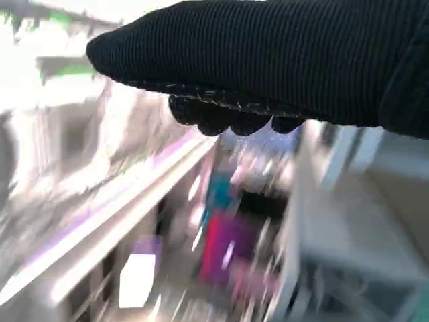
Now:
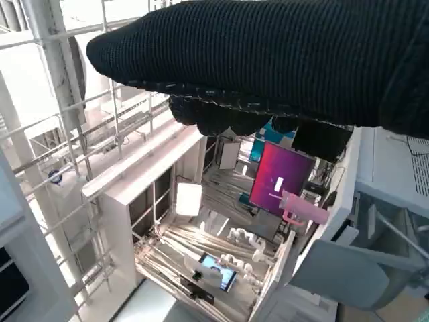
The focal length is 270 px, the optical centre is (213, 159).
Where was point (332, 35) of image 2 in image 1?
on the gripper
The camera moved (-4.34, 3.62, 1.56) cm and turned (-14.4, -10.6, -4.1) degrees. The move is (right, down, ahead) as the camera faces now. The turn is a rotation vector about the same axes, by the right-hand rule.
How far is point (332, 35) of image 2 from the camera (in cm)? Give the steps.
Same point in image 1: it moves with the camera, so can't triangulate
Depth by eye: about 5.4 cm
